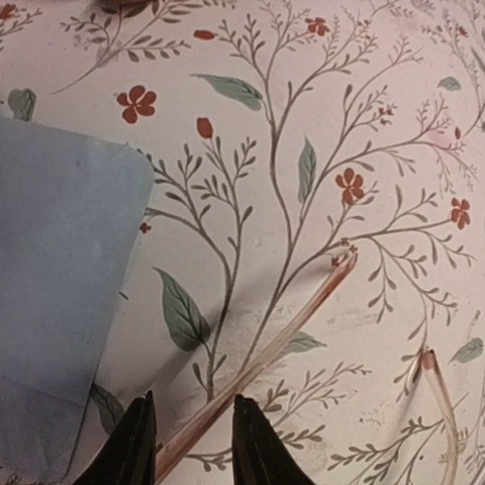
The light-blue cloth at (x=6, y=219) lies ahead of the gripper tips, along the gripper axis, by 0.05 meters.
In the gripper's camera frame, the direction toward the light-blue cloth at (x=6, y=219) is up.
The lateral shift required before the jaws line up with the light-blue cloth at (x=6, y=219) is 0.07 meters left.
